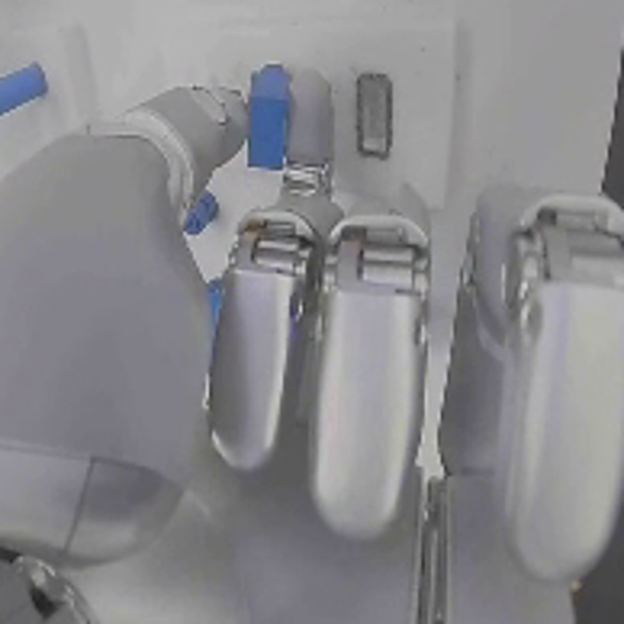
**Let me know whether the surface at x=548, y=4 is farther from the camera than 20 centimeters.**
No.

